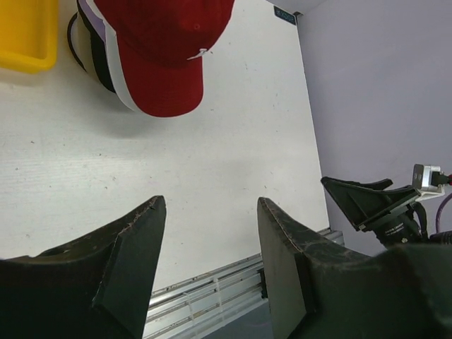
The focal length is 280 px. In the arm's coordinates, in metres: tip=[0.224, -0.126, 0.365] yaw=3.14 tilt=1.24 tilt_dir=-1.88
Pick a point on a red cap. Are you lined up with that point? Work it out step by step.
Red cap: pixel (166, 49)
Going straight down, the gripper lands at: (63, 225)
Gap right in the picture ≈ 0.050 m
Gap up in the picture ≈ 0.212 m
Picture right, in the arm's axes = (cos(yaw), sin(yaw)) = (cos(3.14), sin(3.14)) = (-1.000, 0.002)
Picture up, in the arm's axes = (-sin(yaw), cos(yaw)) = (-0.002, -1.000)
Move = gap right × picture right + gap up × picture up = 0.050 × (-1.000, 0.002) + 0.212 × (-0.002, -1.000) = (-0.050, -0.212) m
New position = tip + move = (0.224, -0.126) + (-0.050, -0.212) = (0.174, -0.338) m
Length of the move = √((-0.050)² + (-0.212)²) = 0.218 m
Lined up (within 0.02 m)? 0.218 ≥ 0.02, so no
